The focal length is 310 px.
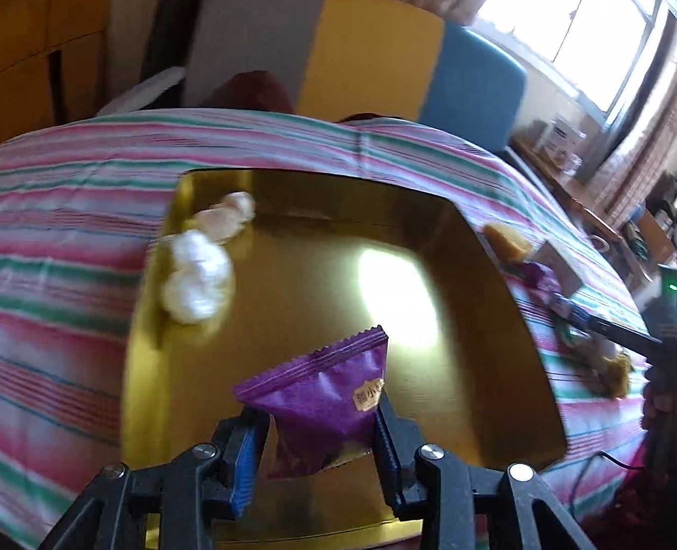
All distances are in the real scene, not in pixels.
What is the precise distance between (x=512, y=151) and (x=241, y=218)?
1148 mm

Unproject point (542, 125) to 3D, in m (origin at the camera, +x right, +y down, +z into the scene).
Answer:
(1.022, -0.779, 1.159)

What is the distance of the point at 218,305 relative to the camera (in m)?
0.215

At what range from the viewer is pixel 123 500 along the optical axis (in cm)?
4.5

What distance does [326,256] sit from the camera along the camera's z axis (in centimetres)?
27.9

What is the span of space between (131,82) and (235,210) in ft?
4.187

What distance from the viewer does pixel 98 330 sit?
0.570ft

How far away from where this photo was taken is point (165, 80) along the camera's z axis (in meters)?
0.637

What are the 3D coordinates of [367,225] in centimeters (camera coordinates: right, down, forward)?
(3.1, -5.3, 32.6)

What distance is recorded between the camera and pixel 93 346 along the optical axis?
0.541 ft

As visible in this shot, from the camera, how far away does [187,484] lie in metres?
0.054

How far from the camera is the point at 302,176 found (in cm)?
27.4

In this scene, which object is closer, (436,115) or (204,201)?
(204,201)

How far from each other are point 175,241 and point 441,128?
0.976m

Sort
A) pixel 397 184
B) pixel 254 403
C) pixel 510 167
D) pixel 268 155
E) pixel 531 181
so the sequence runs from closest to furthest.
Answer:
pixel 254 403
pixel 268 155
pixel 397 184
pixel 510 167
pixel 531 181

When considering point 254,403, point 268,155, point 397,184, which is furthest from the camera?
point 397,184

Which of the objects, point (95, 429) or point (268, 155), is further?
point (268, 155)

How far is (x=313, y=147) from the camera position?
41.9 centimetres

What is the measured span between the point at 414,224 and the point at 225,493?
12.54 inches

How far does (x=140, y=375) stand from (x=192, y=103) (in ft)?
3.203

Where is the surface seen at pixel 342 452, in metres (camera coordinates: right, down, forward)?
(0.002, 0.059, 0.090)

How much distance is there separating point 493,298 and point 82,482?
34.7 centimetres

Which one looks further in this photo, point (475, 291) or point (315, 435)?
point (475, 291)
